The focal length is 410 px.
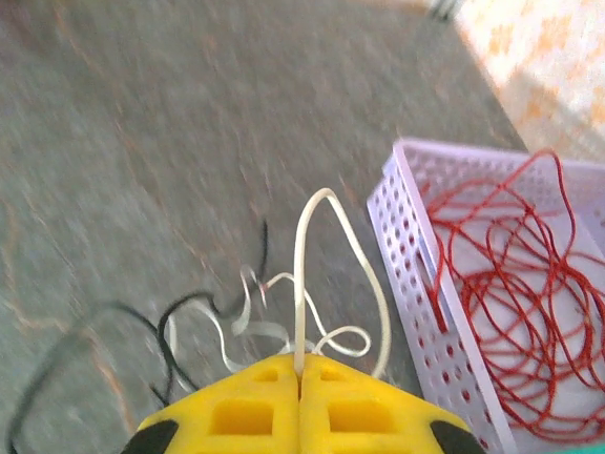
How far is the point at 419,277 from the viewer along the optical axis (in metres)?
0.317

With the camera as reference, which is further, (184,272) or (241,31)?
(241,31)

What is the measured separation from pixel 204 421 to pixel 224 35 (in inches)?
19.38

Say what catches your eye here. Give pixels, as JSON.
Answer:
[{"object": "white cable", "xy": [300, 277]}]

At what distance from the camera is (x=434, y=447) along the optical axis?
57 mm

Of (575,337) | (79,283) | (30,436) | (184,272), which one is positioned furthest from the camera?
(575,337)

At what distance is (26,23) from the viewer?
38.8cm

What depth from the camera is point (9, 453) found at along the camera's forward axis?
8.79 inches

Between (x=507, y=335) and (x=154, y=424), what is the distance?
1.247 feet

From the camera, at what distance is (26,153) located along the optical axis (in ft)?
1.043

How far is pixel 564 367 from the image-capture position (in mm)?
374

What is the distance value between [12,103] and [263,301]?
0.873 feet

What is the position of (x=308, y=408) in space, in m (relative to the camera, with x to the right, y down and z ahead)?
(0.001, 0.030, 0.068)

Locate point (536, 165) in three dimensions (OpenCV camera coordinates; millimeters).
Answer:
(235, -62, 409)

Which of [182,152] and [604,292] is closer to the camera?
[182,152]

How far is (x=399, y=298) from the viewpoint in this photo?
1.130 feet

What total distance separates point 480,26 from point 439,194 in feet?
1.442

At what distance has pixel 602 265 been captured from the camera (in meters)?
0.474
